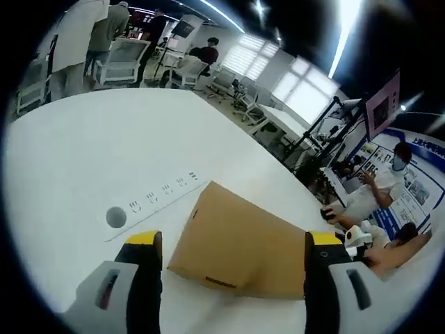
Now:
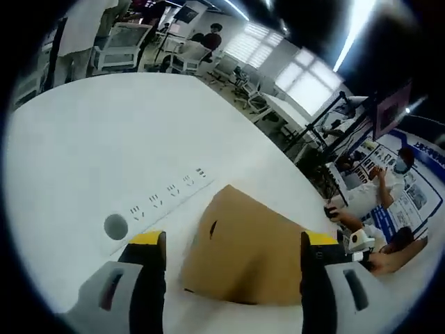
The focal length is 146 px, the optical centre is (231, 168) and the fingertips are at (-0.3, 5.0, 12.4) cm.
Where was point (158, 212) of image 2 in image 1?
[154, 207]
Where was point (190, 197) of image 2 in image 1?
[182, 196]
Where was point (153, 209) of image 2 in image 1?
[149, 204]
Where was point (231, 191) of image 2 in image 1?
[215, 187]
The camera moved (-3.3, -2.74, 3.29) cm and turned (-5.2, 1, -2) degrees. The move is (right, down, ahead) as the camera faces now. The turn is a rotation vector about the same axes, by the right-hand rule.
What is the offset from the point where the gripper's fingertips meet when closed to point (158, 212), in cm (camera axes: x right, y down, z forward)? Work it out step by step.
In image 1: (154, 207)
Lens distortion: noticeable, but triangulation still works here
With the camera's turn undone = (154, 207) rotated by (5.2, -1, 2) degrees = (151, 191)
Disparity in y = 191 - 212 = -21 px
Pixels from centre = 191 - 168 = 23 px
Depth = (focal length × move down - pixels from centre × move ahead) / disparity = (146 × (-2.74) - 23 × 3.29) / (-21) = (-400.04 - 75.67) / (-21) = -475.71 / (-21) = 22.7 cm
Right of the camera ≈ -12.8 cm
Down from the camera ≈ 7.8 cm
Offset = (right, down, depth) - fingertips = (-12.8, 7.8, 22.7) - (-0.3, 5.0, 12.4) = (-12.5, 2.8, 10.3) cm
Between the fingers? no
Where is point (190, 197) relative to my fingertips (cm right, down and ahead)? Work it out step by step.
In image 1: (182, 196)
Lens distortion: small
With the camera's turn undone = (182, 196) rotated by (5.2, -1, 2) degrees = (179, 181)
Disparity in y = 181 - 197 = -16 px
Pixels from centre = 181 - 168 = 13 px
Depth = (focal length × move down - pixels from centre × move ahead) / disparity = (146 × (-2.74) - 13 × 3.29) / (-16) = (-400.04 - 42.77) / (-16) = -442.81 / (-16) = 27.7 cm
Right of the camera ≈ -8.1 cm
Down from the camera ≈ 5.9 cm
Offset = (right, down, depth) - fingertips = (-8.1, 5.9, 27.7) - (-0.3, 5.0, 12.4) = (-7.8, 0.9, 15.3) cm
Between the fingers? no
